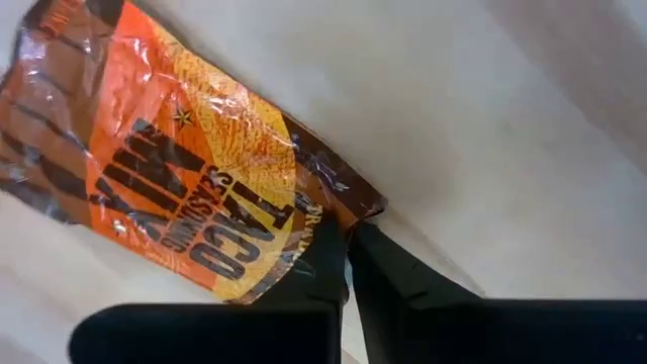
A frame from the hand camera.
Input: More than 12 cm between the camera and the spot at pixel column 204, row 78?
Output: no
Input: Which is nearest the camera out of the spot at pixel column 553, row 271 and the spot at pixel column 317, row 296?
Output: spot at pixel column 317, row 296
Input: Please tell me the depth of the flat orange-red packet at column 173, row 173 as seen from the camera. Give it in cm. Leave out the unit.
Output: 9.3
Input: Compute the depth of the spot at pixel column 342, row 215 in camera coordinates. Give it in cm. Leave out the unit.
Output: 9.3
